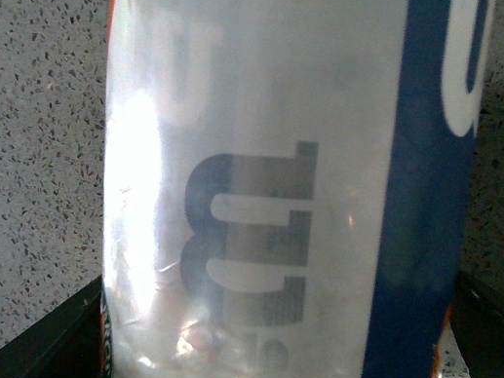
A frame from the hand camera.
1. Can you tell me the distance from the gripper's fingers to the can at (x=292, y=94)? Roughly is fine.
Around 5 centimetres to the can at (x=292, y=94).
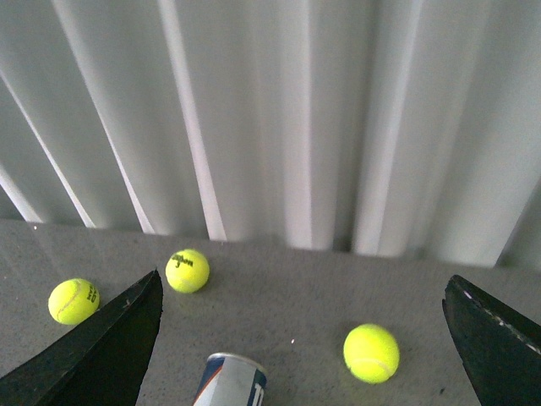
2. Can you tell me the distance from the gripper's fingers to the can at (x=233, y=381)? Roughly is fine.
Around 32 centimetres to the can at (x=233, y=381).
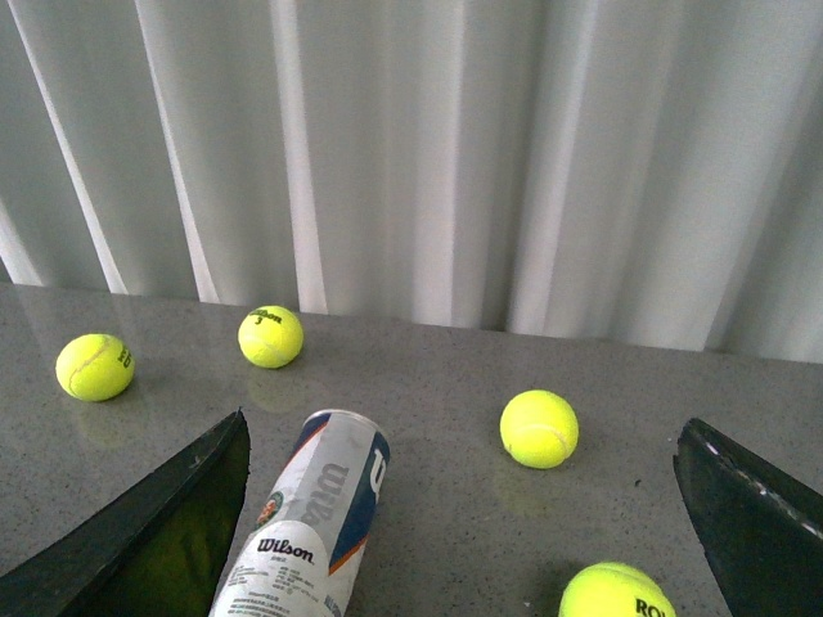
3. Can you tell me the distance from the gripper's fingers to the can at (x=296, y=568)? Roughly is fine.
Around 23 centimetres to the can at (x=296, y=568).
